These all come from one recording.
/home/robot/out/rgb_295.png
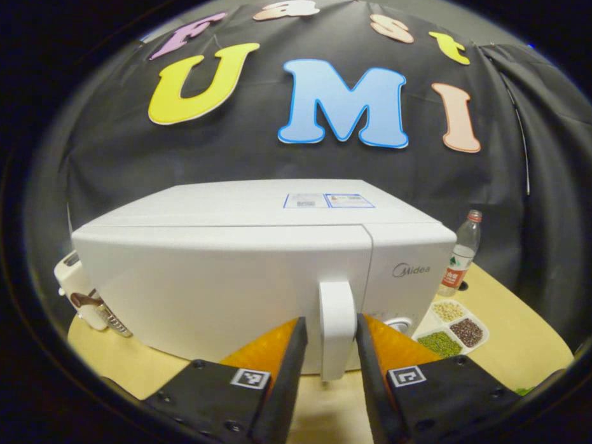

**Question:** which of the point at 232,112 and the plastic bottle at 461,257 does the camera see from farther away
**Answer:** The point at 232,112, I'd say.

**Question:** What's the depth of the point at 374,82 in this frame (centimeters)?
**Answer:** Looks like 42.3 cm.

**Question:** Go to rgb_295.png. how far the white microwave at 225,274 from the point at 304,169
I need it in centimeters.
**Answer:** roughly 41.5 cm

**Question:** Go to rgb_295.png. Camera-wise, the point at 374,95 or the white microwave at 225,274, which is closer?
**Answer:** The white microwave at 225,274, by the look of it.

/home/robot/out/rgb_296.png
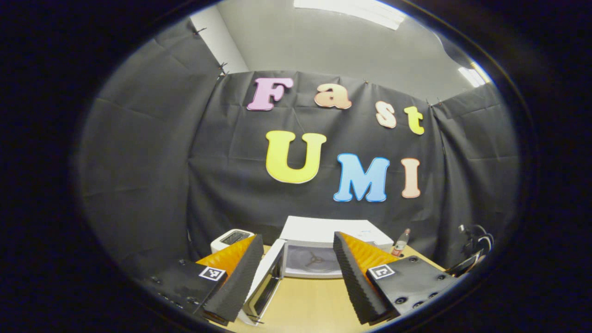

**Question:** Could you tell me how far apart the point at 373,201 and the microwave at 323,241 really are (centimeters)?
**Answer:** ~52.9 cm

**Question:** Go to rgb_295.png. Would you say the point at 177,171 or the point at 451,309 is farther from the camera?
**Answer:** The point at 177,171 is deeper.

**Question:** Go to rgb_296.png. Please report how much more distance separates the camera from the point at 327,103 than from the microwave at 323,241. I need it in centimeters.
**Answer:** My estimate is 45.4 cm.

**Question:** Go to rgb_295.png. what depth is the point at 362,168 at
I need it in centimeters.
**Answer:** 49.6 cm or so.

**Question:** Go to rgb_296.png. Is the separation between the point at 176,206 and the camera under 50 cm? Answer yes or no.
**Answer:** No

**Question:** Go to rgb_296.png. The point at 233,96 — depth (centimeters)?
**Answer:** Roughly 88.4 cm from the viewpoint.

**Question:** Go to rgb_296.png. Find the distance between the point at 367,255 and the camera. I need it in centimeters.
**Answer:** It's about 9.0 cm away.

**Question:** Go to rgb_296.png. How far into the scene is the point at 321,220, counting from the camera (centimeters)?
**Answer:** Maybe 67.6 cm.

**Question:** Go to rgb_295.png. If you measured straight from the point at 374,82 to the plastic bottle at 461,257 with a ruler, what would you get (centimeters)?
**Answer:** 57.6 cm or so.

